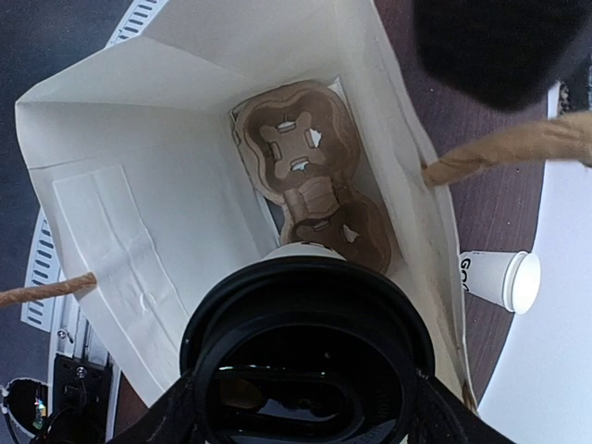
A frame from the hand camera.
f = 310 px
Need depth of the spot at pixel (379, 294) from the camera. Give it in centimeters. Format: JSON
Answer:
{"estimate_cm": 8.8}
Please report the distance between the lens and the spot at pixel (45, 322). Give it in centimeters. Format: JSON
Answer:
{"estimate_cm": 24.7}
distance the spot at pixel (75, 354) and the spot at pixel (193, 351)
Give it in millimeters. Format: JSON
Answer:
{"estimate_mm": 297}
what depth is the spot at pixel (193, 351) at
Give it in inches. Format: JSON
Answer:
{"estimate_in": 3.4}
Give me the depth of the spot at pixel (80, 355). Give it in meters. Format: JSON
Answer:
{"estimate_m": 0.264}
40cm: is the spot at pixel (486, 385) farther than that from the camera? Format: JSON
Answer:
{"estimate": true}
